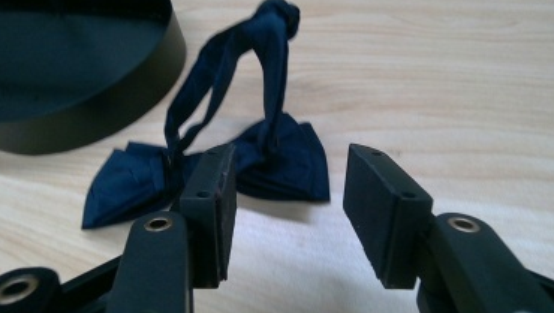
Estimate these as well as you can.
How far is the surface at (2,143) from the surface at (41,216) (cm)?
6 centimeters
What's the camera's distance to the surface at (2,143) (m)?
0.18 meters
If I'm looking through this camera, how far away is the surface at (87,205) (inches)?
6 inches
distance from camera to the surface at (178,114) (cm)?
14 centimeters
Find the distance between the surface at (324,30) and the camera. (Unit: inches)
9 inches
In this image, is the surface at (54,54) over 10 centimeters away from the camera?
yes
